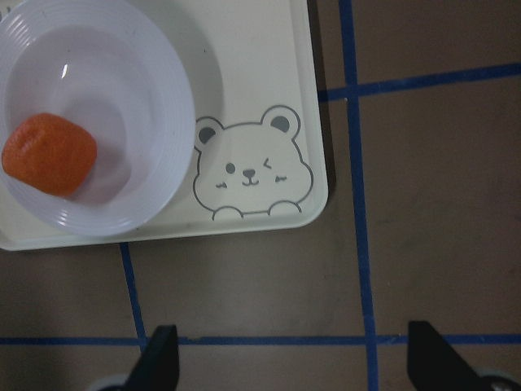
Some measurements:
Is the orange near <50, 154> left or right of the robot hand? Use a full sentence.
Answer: In this image, the orange near <50, 154> sits on the gripper's left.
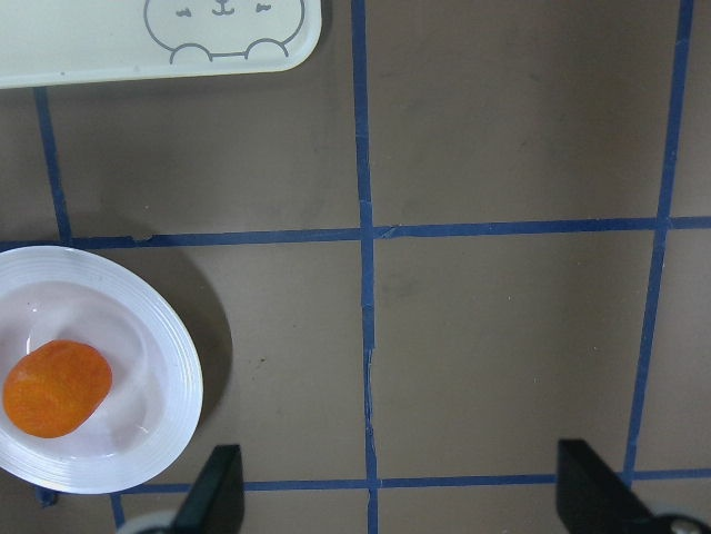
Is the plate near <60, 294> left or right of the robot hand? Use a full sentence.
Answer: In this image, the plate near <60, 294> sits on the gripper's left.
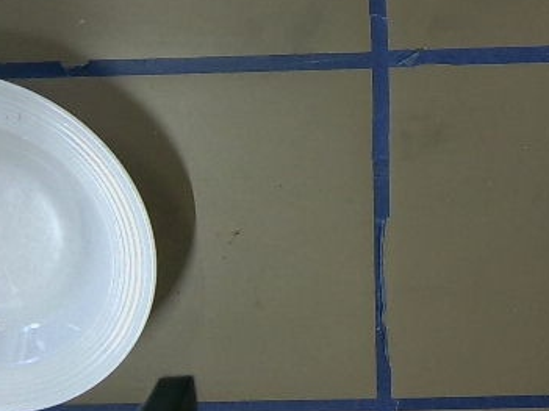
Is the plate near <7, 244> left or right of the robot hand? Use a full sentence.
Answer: In this image, the plate near <7, 244> sits on the gripper's left.
